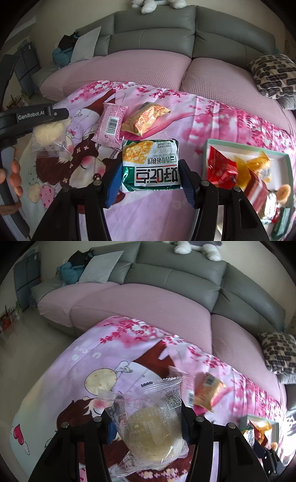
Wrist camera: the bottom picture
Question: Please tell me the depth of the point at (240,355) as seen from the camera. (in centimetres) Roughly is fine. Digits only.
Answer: 37

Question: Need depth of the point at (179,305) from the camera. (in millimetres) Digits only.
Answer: 531

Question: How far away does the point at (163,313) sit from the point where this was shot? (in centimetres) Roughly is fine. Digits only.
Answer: 44

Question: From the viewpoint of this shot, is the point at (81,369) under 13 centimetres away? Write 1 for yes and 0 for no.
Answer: 0

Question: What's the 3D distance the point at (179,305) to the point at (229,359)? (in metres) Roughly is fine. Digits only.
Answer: 0.38

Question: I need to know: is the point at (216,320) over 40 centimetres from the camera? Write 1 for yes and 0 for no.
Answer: 1

